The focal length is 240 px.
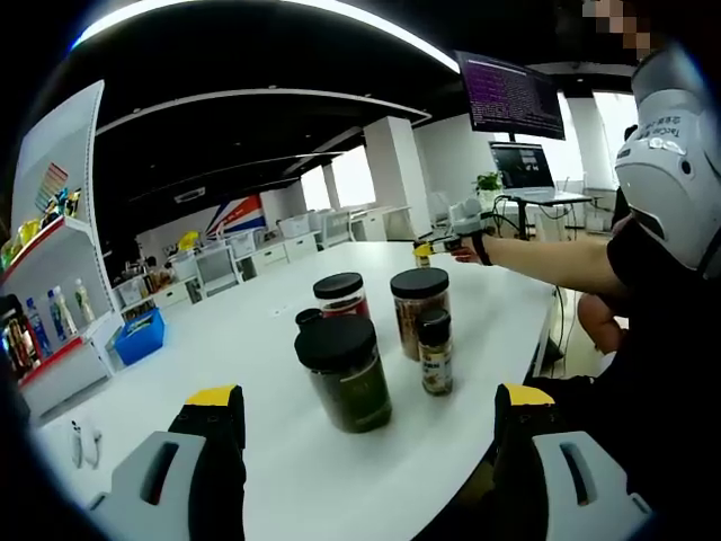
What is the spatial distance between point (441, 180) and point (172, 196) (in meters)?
6.801

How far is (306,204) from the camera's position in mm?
6401

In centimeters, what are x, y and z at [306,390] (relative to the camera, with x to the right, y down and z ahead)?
(-9.4, 17.5, 32.2)

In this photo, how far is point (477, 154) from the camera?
408.8 centimetres

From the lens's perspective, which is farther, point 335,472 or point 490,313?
point 490,313

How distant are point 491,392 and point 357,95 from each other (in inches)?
153.88

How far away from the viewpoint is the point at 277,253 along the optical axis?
8.131 ft

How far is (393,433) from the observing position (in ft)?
0.743

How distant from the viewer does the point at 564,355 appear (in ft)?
3.335

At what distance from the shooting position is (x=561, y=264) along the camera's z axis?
330 millimetres

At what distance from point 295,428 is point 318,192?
6.466m

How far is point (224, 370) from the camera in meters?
0.395

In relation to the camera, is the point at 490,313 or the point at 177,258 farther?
the point at 177,258

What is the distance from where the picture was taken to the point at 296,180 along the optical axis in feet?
20.507

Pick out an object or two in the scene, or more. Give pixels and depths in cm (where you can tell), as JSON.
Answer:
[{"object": "small bottle", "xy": [434, 353], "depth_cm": 24.8}, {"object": "red-filled jar", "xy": [341, 296], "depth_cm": 36.1}, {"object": "white table", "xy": [224, 338], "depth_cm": 53.0}, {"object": "laptop", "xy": [527, 169], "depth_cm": 82.0}, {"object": "blue bin", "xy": [141, 334]}, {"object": "brown spice jar", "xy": [419, 308]}]

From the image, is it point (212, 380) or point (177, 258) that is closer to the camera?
point (212, 380)

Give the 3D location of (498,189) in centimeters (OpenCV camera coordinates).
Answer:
(158.7, -103.6, 248.3)

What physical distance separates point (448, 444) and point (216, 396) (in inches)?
8.93
